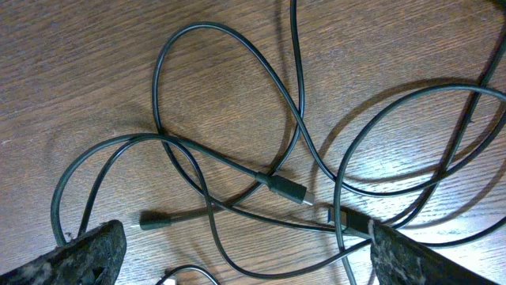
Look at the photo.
Input: how far is the small plug at <294, 191> in front of gripper along the direction its pointing
Measure in inches. Return JSON.
Output: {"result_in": 2.9}
Input: Are the gripper and the small plug at <294, 191> aligned to within 0.7 inches? Return JSON.
Output: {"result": false}
